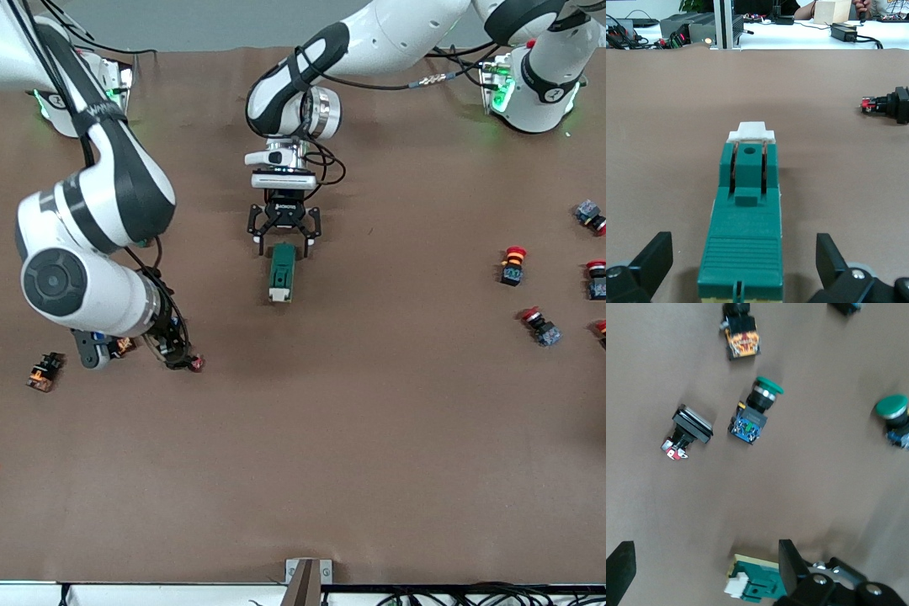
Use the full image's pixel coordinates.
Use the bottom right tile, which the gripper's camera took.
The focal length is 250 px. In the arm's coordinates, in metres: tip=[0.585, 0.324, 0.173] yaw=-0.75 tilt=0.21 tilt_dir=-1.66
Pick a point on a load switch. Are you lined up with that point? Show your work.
Load switch: at (759, 586)
Spot straight below the gripper: (696, 464)
Offset right in the image ≈ 0.082 m
Offset up in the image ≈ -0.178 m
Image right, in the arm's axes = (cos(yaw), sin(yaw)) = (cos(-0.75), sin(-0.75)) = (0.732, -0.682)
Image up, in the arm's axes = (-sin(yaw), cos(yaw)) = (0.682, 0.732)
Move = offset right * image right + offset up * image up = 0.082 * (0.732, -0.682) + (-0.178) * (0.682, 0.732) = (-0.061, -0.186) m
Target = tip + move = (0.585, 0.324) + (-0.061, -0.186) = (0.524, 0.138) m
Distance to move = sqrt((-0.061)^2 + (-0.186)^2) = 0.196 m
Lined up (within 0.02 m)? 0.196 >= 0.02, so no
